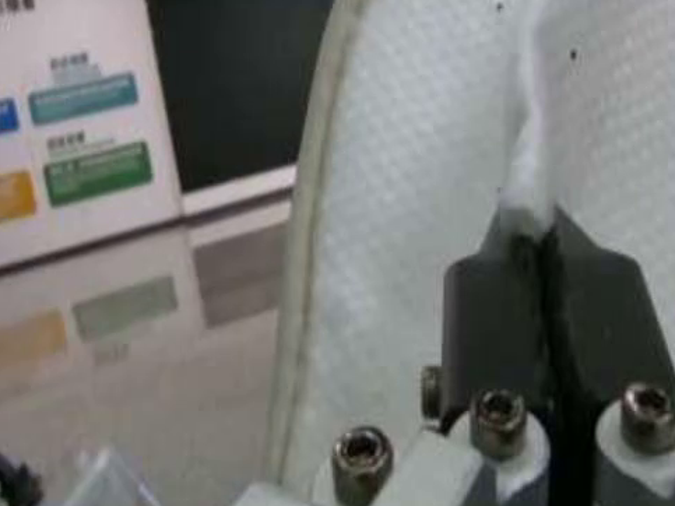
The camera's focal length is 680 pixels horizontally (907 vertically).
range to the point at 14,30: 6.93 m
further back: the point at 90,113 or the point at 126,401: The point at 90,113
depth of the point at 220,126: 6.96 m
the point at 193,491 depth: 1.51 m
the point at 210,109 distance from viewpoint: 6.96 m
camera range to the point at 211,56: 6.97 m
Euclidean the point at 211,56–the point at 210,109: 0.40 m
